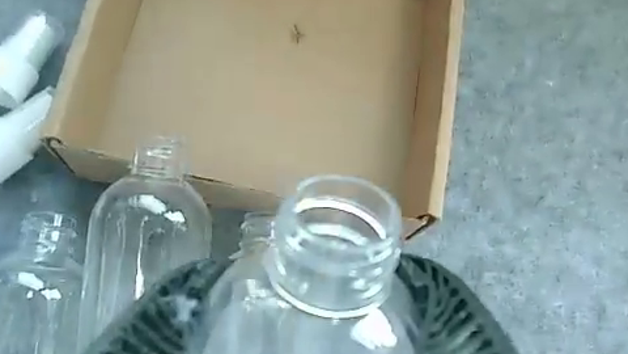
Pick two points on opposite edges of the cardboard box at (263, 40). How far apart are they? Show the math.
Actual size: about 15.4 cm
Endpoints: (87, 0), (456, 84)
Size in the image = sqrt((456 - 87)^2 + (84 - 0)^2) = 378 px
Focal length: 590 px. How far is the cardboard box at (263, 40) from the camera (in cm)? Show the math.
Depth = focal length * actual size / size in the image = 590 * 15.4 / 378 = 24.0 cm
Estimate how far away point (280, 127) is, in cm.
27.4
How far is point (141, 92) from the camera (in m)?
0.27
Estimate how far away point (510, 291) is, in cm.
26.2
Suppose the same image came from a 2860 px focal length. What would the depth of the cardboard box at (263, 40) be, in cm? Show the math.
Depth = focal length * actual size / size in the image = 2860 * 15.4 / 378 = 116.5 cm
